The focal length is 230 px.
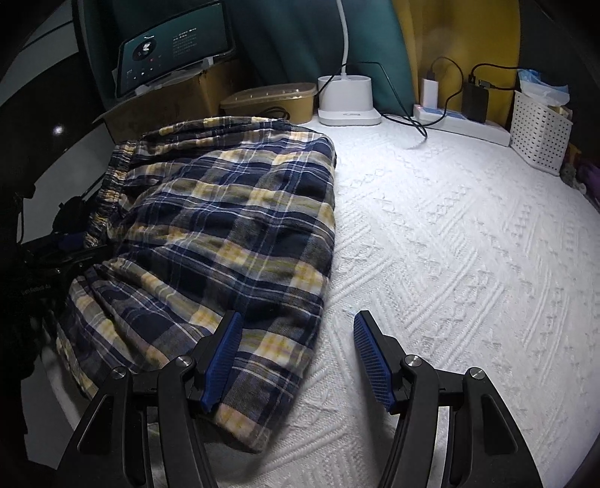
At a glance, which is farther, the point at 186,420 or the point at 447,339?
the point at 447,339

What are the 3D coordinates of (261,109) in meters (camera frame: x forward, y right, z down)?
(0.307, -0.057, -0.231)

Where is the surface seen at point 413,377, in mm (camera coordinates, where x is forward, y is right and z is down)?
(65, 41, 42)

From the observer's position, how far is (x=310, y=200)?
0.466ft

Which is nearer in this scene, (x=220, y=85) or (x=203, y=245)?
(x=203, y=245)

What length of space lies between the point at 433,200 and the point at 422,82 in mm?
280

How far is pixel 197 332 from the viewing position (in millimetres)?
107

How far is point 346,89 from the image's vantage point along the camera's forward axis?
0.294m

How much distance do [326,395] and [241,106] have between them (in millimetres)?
391

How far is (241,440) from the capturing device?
77mm

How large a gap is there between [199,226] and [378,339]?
119mm

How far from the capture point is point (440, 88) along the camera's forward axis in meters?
0.265

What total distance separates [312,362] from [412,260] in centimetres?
9.6

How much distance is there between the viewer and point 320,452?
0.085 m

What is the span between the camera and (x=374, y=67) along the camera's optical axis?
26.6 cm

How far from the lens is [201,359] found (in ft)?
0.248

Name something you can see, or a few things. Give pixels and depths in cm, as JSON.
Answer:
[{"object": "plaid pants", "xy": [225, 233], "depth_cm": 13.2}, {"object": "white bedspread", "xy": [449, 243], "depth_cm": 15.0}]

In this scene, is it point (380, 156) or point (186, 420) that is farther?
point (380, 156)
